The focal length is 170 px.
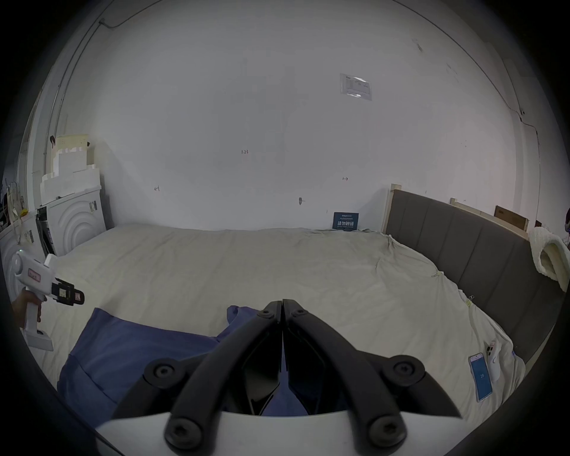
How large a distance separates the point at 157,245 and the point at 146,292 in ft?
1.28

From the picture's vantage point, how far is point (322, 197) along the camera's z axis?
39.60 inches

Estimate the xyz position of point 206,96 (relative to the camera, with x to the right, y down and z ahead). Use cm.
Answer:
(-48.0, -80.4, 75.2)

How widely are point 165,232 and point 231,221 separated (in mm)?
443

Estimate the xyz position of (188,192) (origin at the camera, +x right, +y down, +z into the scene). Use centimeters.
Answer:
(-61.9, -23.1, 94.7)

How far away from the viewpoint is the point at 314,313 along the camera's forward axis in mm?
403

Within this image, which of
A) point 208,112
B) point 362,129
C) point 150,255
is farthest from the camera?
point 362,129

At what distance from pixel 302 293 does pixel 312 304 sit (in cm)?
5.4

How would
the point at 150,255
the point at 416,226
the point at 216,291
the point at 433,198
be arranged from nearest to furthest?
the point at 216,291, the point at 150,255, the point at 416,226, the point at 433,198

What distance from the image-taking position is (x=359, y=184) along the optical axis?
983 millimetres

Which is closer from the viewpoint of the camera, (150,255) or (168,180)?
(150,255)

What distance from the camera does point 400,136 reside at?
0.87 meters

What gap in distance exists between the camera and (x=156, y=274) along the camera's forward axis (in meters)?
0.49

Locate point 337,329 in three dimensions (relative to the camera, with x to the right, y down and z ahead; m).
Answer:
(0.126, 0.246, 0.351)

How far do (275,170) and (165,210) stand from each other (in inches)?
31.71

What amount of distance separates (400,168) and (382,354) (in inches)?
44.71

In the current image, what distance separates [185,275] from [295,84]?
1127 mm

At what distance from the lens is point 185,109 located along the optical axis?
76.6 cm

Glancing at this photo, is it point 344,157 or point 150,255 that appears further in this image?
point 344,157

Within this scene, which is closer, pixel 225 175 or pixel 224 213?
pixel 225 175

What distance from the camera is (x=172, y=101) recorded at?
2.394 ft

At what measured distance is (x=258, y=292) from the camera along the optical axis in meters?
0.47

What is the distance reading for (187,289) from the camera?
17.78 inches
